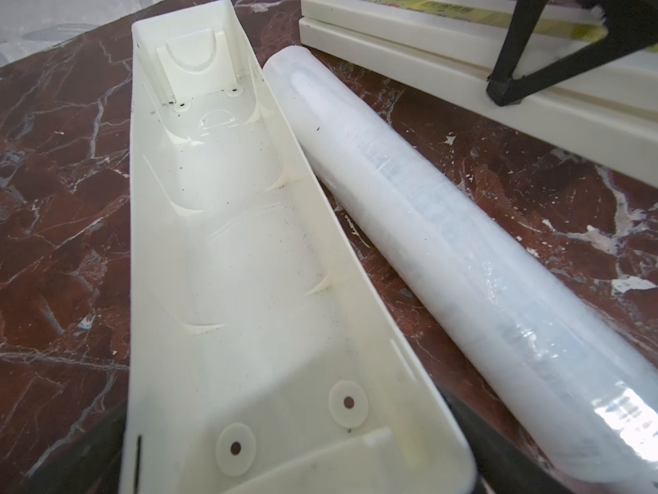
### State whether the whitish translucent plastic wrap roll appears left or right of the gripper.
right

